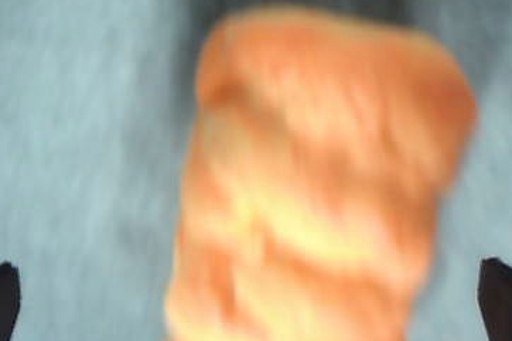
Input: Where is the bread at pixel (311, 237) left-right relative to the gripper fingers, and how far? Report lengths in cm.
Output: 1.1 cm to the right
